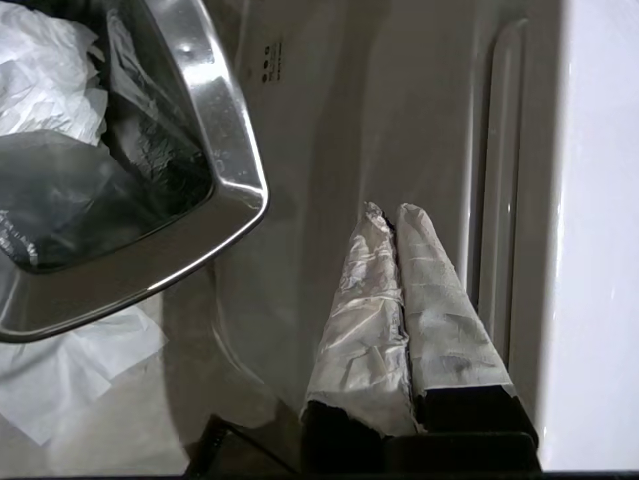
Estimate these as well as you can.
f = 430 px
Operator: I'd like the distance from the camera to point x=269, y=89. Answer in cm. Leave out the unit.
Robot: 45.5
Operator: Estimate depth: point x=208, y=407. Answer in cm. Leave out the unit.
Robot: 58.5
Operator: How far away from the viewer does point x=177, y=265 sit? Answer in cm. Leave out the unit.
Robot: 25.6
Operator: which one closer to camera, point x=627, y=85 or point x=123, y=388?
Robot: point x=627, y=85
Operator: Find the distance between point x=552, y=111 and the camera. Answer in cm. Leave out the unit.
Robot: 17.7
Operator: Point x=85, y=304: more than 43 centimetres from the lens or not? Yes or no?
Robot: No.
